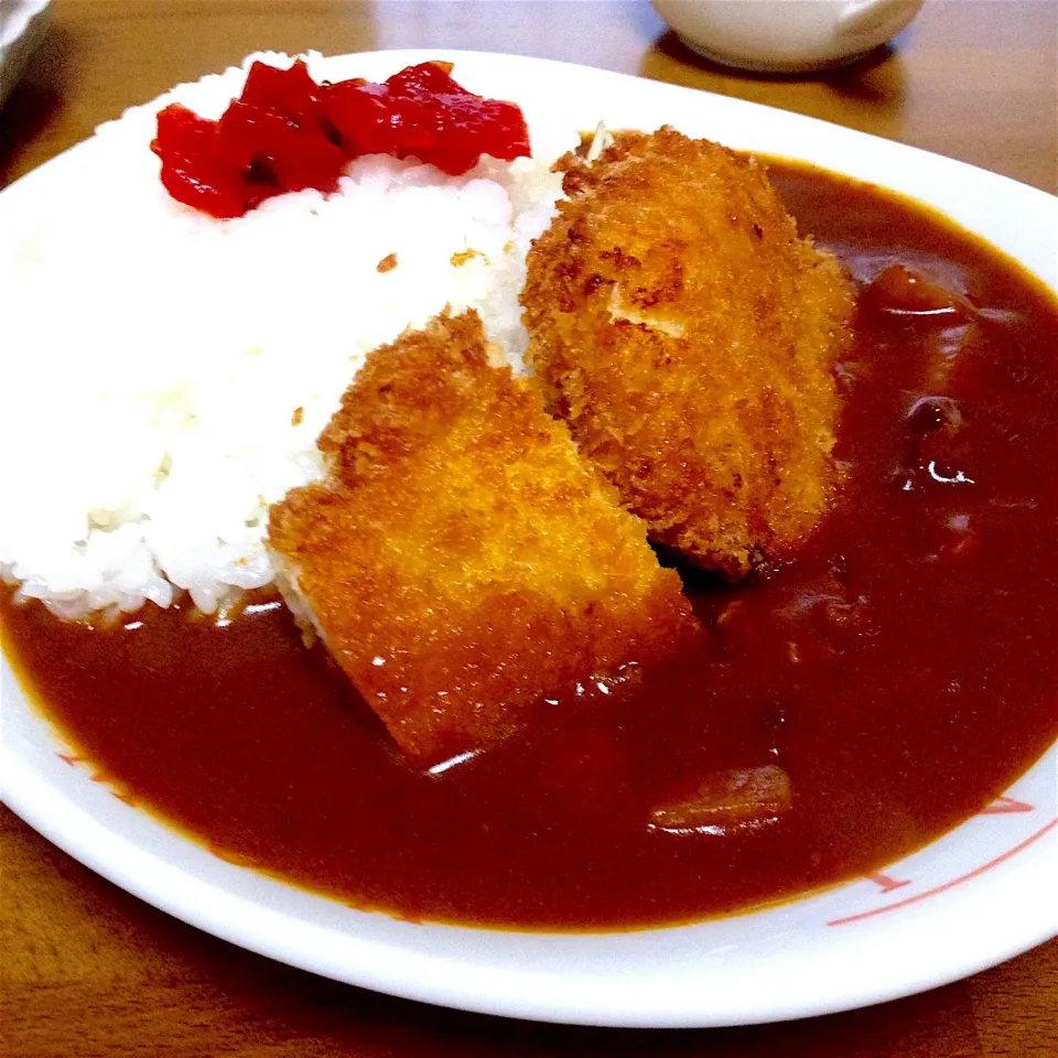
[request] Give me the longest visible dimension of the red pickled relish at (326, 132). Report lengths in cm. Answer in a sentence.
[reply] The length of the red pickled relish at (326, 132) is about 8.1 cm.
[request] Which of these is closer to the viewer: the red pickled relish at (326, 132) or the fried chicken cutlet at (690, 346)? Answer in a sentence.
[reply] Of the red pickled relish at (326, 132) and the fried chicken cutlet at (690, 346), the shallower in depth is the fried chicken cutlet.
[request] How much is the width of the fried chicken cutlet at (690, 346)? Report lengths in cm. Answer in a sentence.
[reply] The fried chicken cutlet at (690, 346) measures 5.8 cm across.
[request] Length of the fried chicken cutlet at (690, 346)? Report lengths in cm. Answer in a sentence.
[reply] The span of the fried chicken cutlet at (690, 346) along its longest direction is 8.2 cm.
